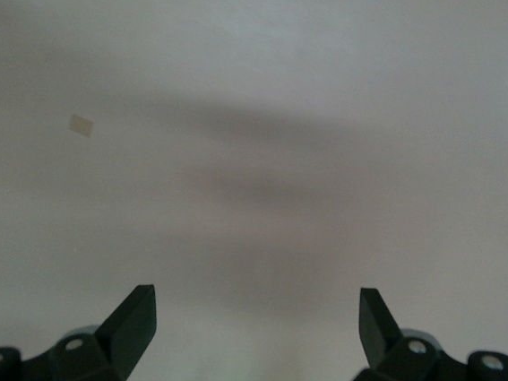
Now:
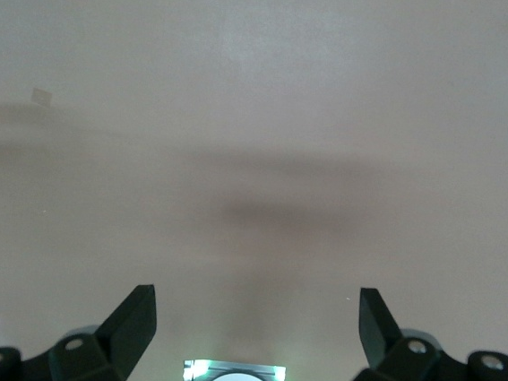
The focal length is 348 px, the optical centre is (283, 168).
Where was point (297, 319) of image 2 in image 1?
[342, 370]
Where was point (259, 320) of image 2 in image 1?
[301, 370]
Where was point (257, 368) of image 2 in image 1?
out of view
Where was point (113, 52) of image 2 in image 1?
[171, 80]
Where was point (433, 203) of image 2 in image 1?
[498, 262]
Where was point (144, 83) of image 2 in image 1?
[204, 118]
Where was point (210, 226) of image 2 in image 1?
[262, 274]
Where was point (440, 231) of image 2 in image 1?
[501, 290]
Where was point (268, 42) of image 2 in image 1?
[350, 83]
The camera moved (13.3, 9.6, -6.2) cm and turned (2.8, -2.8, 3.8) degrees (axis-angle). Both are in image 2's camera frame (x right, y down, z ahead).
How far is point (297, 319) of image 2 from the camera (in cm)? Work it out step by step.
In image 1: (342, 370)
Lens distortion: small
With the camera's turn undone = (342, 370) rotated by (-2.8, 2.8, -3.8) degrees = (376, 391)
Shift in x = 376 − 297 = 79 px
Pixels from centre = 376 − 283 = 93 px
Depth = (focal length × move right − pixels from centre × move ahead) / shift = (348 × 13.3 − 93 × (-6.2)) / 79 = (4628.4 − (-576.6)) / 79 = 5205 / 79 = 65.9 cm
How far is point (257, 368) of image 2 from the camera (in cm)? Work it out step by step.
In image 1: out of view, so can't triangulate
Depth by eye ≈ 67.4 cm
